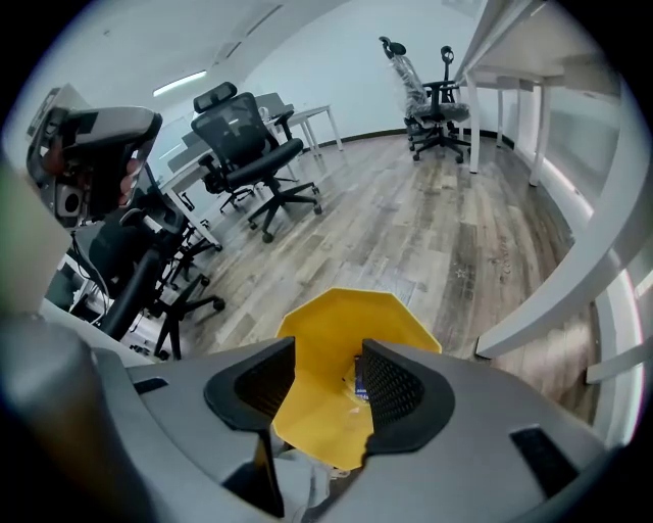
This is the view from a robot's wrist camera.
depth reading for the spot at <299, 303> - 23 in.
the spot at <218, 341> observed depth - 24 in.
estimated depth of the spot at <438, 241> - 21 in.
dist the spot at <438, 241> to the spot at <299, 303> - 24 in.
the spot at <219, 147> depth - 32 in.
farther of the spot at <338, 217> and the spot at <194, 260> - The spot at <194, 260>.
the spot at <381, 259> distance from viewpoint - 23 in.
